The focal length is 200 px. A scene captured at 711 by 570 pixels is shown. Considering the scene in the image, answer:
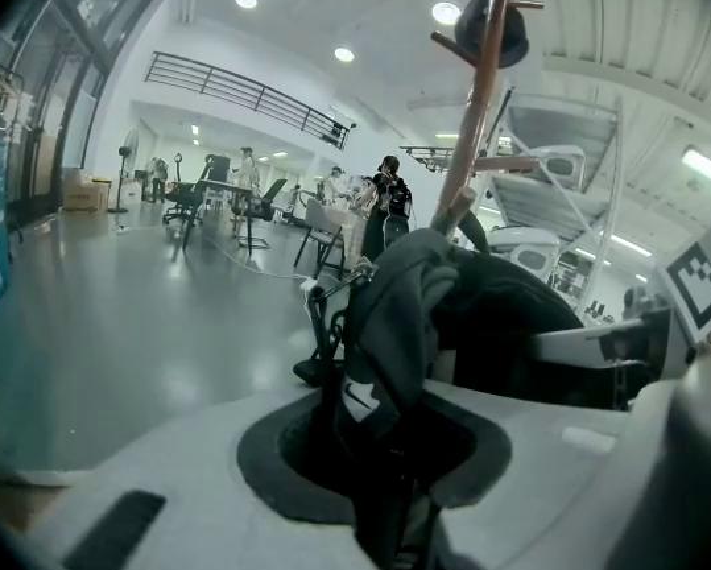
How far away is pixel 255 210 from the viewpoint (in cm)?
250.7

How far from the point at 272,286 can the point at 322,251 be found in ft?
2.382

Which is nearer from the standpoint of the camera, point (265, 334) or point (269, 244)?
point (265, 334)

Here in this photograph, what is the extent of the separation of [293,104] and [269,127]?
1.012 meters

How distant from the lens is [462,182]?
0.206 metres

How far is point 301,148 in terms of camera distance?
5.176 metres

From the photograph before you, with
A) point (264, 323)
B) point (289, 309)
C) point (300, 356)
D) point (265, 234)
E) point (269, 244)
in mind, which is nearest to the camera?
point (300, 356)

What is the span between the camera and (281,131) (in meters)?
4.602

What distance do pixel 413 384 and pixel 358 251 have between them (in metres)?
2.082

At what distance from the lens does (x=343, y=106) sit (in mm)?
5162

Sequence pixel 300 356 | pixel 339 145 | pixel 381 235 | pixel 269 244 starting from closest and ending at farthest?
pixel 300 356, pixel 381 235, pixel 269 244, pixel 339 145

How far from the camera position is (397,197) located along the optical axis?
1908mm

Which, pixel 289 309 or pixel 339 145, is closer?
pixel 289 309

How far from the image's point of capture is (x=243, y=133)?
4.083 meters

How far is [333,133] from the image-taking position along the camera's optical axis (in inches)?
217.98

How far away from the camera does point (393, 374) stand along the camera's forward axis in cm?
9.5

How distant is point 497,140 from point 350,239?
1523mm

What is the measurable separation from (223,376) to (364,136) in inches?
275.95

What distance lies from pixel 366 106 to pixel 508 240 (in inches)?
308.01

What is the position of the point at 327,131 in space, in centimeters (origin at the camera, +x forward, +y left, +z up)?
(538.8, 96.7, 492.3)

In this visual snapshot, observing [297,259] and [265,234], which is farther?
[265,234]

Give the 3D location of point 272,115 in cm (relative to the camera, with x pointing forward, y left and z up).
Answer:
(421.9, 235.9, 458.9)

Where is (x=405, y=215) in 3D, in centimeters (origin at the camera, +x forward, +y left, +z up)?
(190.6, -50.5, 70.8)
